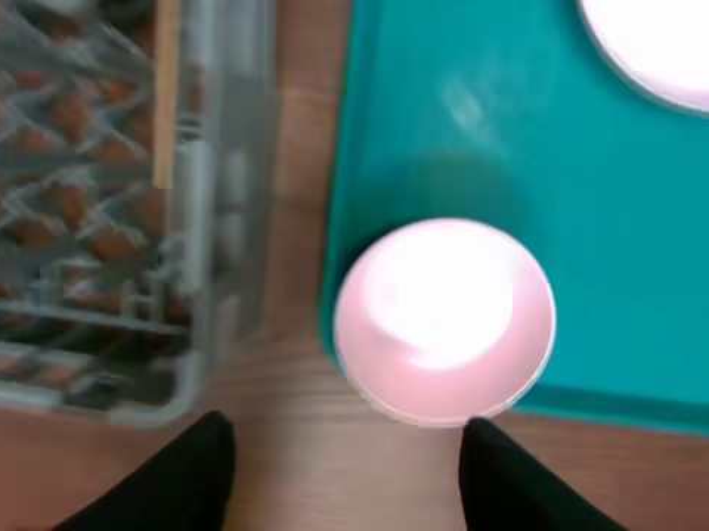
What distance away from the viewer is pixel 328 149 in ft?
0.96

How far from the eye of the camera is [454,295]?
0.29m

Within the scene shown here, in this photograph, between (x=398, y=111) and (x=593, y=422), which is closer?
(x=398, y=111)

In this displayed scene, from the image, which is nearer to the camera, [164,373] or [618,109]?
[164,373]

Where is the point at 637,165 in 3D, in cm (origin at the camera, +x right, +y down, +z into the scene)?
(16.8, -5.9, 28.5)

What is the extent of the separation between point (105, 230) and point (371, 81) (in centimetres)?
18.9

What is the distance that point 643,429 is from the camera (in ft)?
1.07

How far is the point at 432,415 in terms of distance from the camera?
27.5 cm

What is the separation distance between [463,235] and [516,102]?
8.8cm

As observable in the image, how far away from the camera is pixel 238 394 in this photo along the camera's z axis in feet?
1.10

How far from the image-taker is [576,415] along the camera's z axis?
30.9 cm

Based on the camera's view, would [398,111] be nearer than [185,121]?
No

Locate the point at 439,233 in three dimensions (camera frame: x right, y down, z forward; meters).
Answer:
(0.047, -0.018, 0.266)

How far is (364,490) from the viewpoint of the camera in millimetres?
348

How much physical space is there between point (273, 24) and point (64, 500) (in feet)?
1.23

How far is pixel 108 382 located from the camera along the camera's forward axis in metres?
0.24

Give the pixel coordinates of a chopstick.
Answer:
(166, 89)

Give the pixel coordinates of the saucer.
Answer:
(443, 316)

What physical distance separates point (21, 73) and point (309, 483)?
32.8 centimetres
